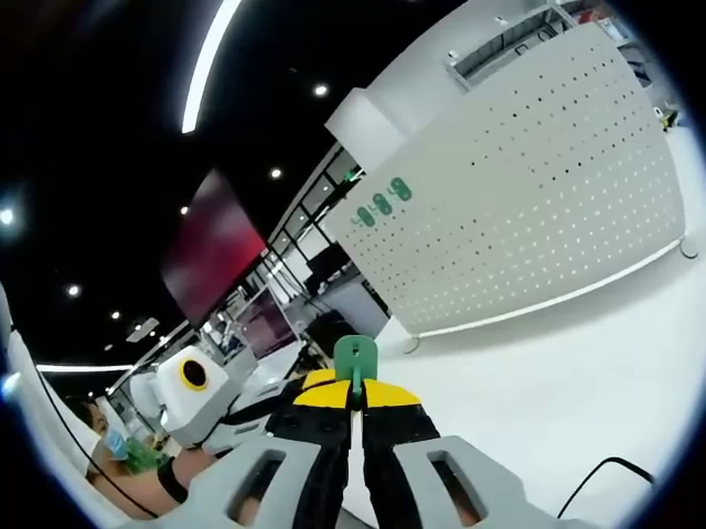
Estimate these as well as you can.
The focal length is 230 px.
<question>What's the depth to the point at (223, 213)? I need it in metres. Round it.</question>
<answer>0.6</answer>
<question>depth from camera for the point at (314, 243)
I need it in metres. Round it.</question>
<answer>5.0</answer>
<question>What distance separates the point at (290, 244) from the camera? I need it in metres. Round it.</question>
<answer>5.3</answer>
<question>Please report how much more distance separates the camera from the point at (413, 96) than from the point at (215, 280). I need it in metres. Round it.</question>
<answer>1.4</answer>
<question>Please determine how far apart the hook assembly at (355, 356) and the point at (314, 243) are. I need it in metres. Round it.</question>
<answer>5.0</answer>
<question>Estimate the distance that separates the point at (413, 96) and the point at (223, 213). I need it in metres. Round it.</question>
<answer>2.6</answer>
